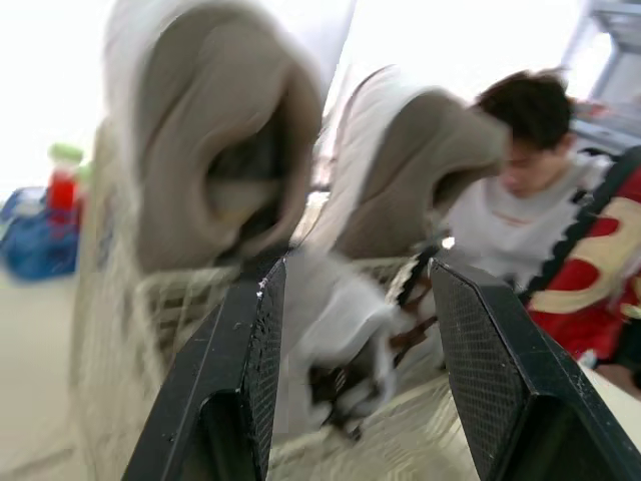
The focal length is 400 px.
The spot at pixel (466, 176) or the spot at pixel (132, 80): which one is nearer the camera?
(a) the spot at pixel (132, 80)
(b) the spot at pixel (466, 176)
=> a
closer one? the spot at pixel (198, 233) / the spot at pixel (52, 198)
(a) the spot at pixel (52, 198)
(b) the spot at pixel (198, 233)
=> b
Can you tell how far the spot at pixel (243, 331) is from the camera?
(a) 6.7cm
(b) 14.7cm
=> a
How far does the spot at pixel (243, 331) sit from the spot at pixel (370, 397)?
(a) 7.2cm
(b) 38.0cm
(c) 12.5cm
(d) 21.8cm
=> c
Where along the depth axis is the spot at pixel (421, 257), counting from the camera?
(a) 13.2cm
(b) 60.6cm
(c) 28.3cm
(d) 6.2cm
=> c
